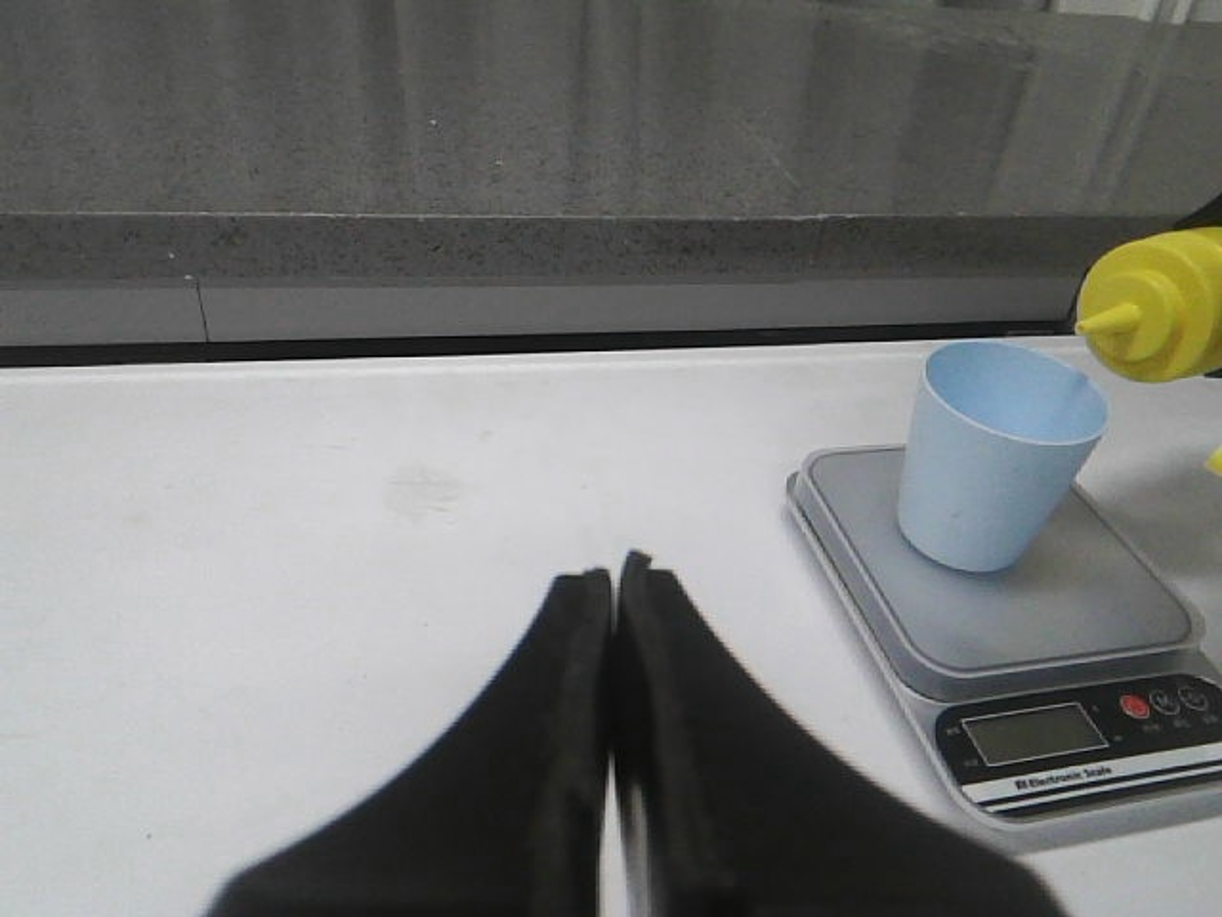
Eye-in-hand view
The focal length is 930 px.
Turning the image 90 degrees counterclockwise, in which half would the light blue cup land, bottom or top? Format: JSON
Answer: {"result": "top"}
Would a gripper entering from the left border of the photo reach the light blue cup sooner than one entering from the right border? Format: JSON
Answer: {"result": "no"}
In a coordinate system for this image where y increases upward, would the light blue cup get a higher y value than the yellow seasoning bottle at column 1152, row 295? Format: JSON
Answer: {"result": "no"}
In normalised coordinates running from -1 at the right edge to +1 at the left edge, is the scale at column 1054, row 682's horizontal coordinate positive or negative? Format: JSON
Answer: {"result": "negative"}
